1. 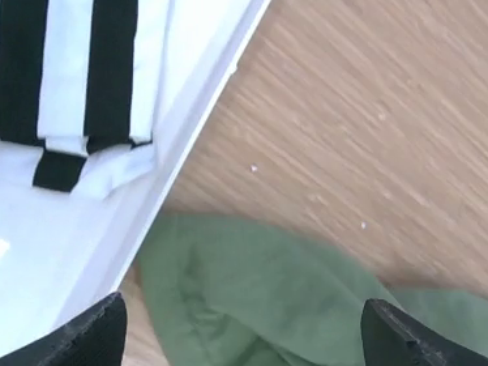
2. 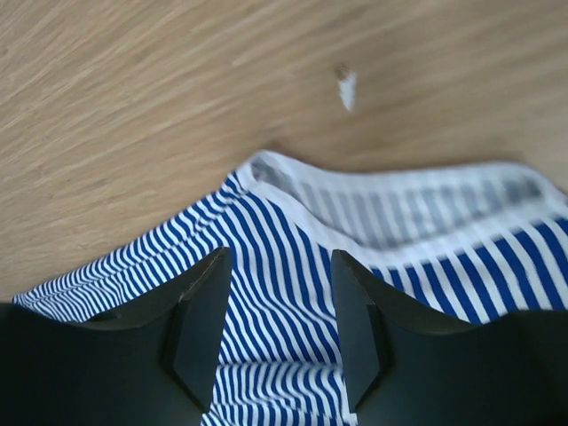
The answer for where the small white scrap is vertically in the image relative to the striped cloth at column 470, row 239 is up.
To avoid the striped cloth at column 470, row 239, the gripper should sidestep left.
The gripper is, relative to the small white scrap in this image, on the left.
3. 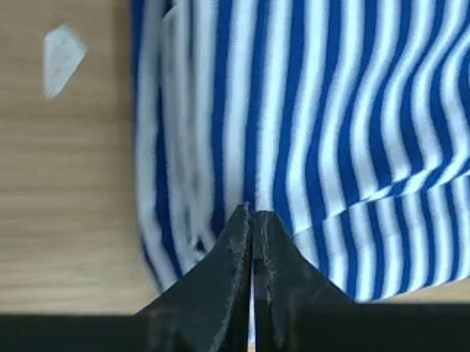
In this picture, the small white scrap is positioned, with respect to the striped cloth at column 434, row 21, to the left.
